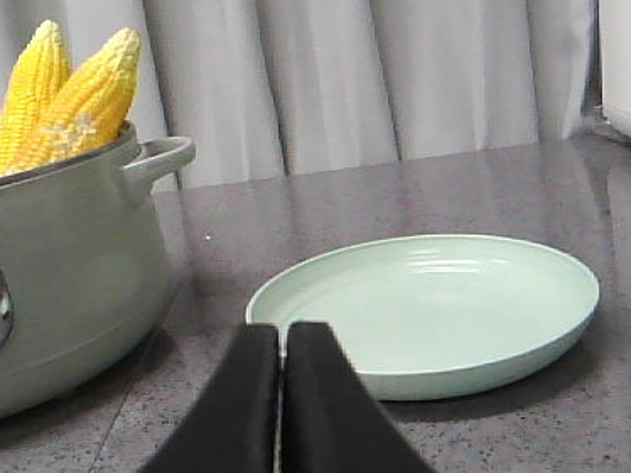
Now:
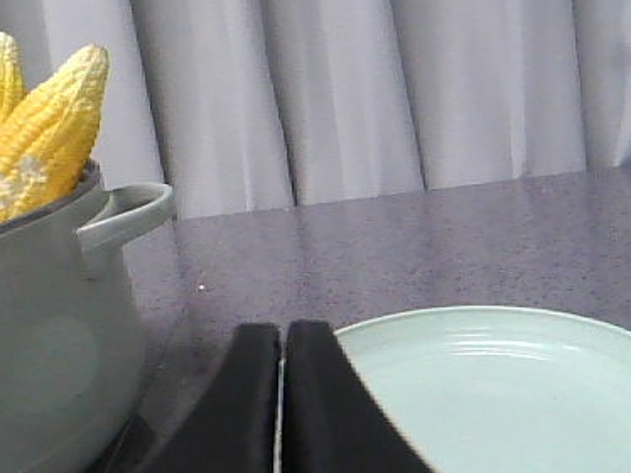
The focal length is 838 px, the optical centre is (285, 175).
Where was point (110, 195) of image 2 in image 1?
[142, 146]
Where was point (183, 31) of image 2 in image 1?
[187, 22]
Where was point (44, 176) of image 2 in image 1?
[94, 129]
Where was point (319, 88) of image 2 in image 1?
[307, 72]
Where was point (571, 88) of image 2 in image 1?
[525, 71]
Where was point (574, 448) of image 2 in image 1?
[497, 325]
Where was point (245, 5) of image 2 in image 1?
[242, 0]
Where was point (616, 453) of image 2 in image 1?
[527, 326]
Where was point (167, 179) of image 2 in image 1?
hidden
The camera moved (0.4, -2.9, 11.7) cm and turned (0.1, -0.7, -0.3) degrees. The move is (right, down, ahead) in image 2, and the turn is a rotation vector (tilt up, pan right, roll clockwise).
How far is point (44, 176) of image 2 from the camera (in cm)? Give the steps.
Match in image 1: (94, 129)
Lens distortion: small
Without the rotation = (94, 129) rotated by (-0.1, 0.7, 0.3) degrees = (105, 130)
Disparity in x = 105 - 44 = 61 px
Pixels from centre = 105 - 285 = -180 px
Depth = (focal length * move right - pixels from centre * move ahead) / disparity = (838 * 0.4 - (-180) * 11.7) / 61 = (335.2 - (-2106)) / 61 = 2441.2 / 61 = 40.0 cm
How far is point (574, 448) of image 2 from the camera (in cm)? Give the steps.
Match in image 1: (497, 325)
Lens distortion: small
Without the rotation = (497, 325) rotated by (-0.1, 0.7, 0.3) degrees = (507, 328)
Disparity in y = 328 - 448 = -120 px
Pixels from centre = 328 - 175 = 153 px
Depth = (focal length * move down - pixels from centre * move ahead) / disparity = (838 * (-2.9) - 153 * 11.7) / (-120) = (-2430.2 - 1790.1) / (-120) = -4220.3 / (-120) = 35.2 cm
